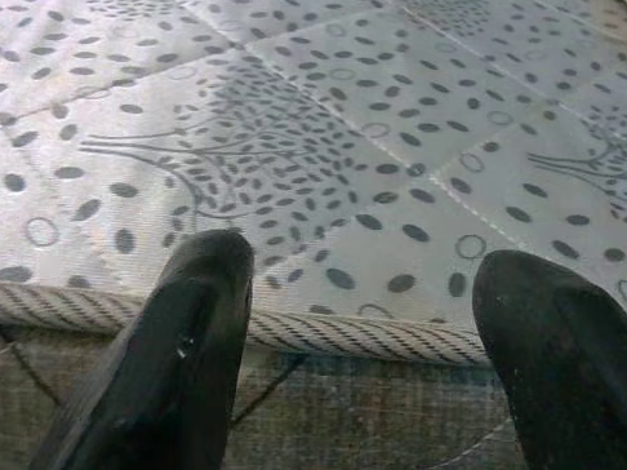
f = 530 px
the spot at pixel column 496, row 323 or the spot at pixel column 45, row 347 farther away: The spot at pixel column 45, row 347.
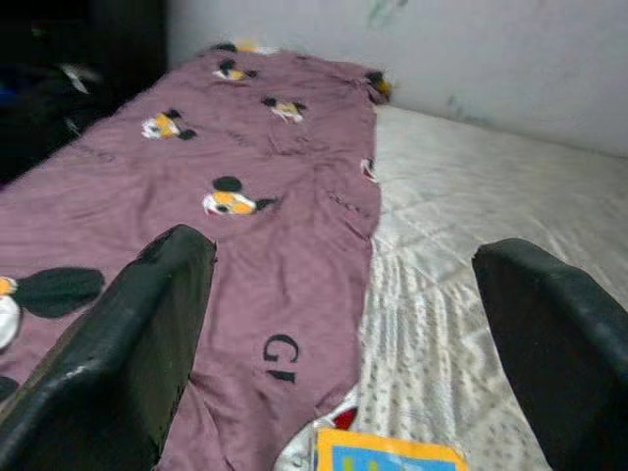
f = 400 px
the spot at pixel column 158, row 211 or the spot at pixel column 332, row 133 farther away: The spot at pixel column 332, row 133.
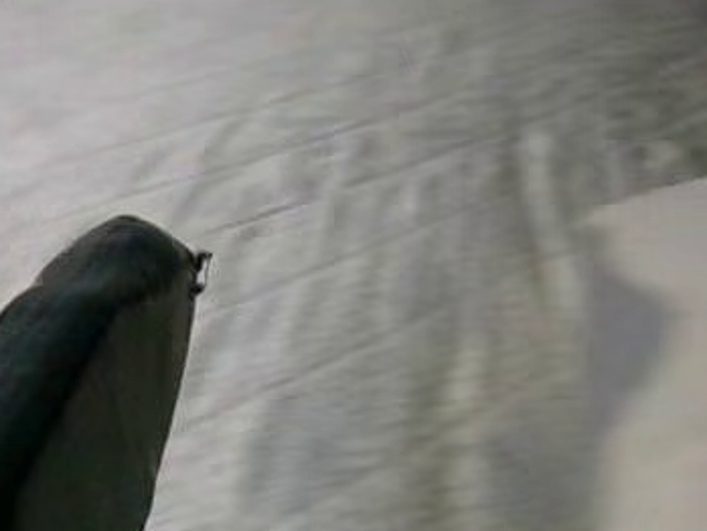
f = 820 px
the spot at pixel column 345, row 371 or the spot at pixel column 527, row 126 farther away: The spot at pixel column 527, row 126.
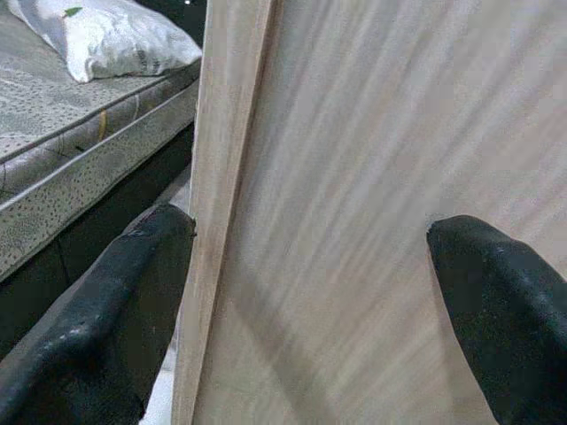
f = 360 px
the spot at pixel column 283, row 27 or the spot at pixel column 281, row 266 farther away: The spot at pixel column 281, row 266.
